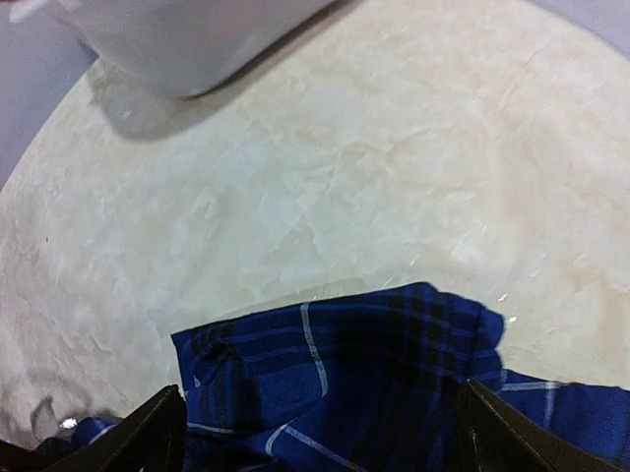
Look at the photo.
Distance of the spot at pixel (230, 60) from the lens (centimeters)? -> I'd estimate 21.8 cm.
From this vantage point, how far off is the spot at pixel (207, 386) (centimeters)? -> 15.7 cm or so.
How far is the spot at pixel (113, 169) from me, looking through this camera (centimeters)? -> About 24.6 cm from the camera.
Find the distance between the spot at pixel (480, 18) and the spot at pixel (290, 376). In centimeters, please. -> Just about 28.8 cm.
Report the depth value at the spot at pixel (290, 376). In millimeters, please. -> Its depth is about 153 mm.
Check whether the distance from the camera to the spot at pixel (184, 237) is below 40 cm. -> yes
